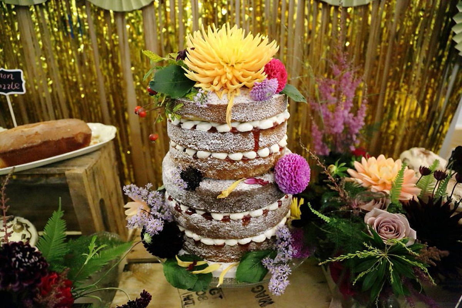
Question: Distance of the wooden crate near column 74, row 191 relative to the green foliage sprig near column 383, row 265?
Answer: 57.6 cm.

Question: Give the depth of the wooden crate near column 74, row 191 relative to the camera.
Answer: 81.3 cm.

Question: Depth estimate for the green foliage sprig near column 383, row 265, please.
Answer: 61.7 cm.

